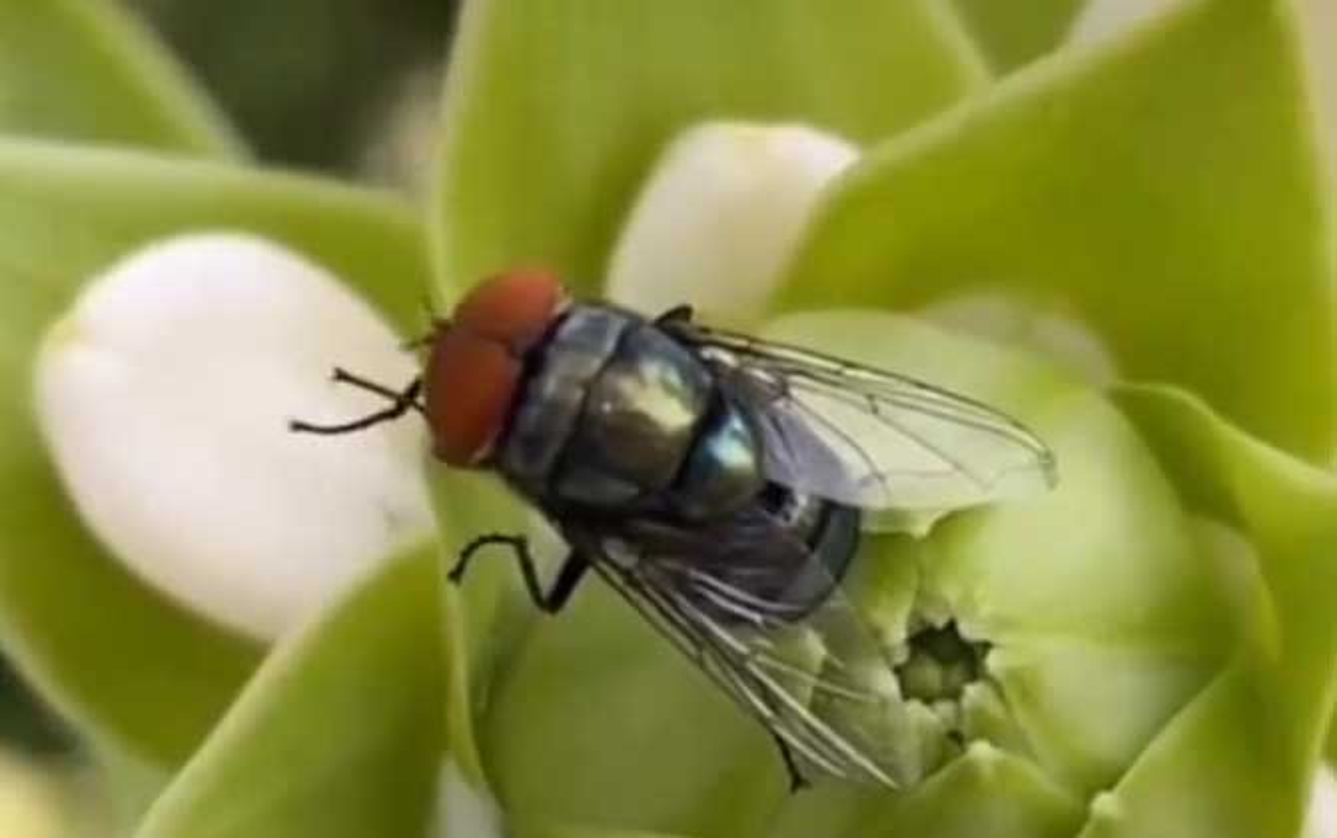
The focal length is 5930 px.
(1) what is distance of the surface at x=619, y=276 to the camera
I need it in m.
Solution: Roughly 0.126 m.
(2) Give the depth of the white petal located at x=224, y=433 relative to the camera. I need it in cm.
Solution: The depth is 12.4 cm.
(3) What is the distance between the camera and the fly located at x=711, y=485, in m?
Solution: About 0.119 m.
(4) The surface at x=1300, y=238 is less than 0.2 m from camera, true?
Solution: Yes
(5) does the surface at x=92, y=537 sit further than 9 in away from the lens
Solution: No
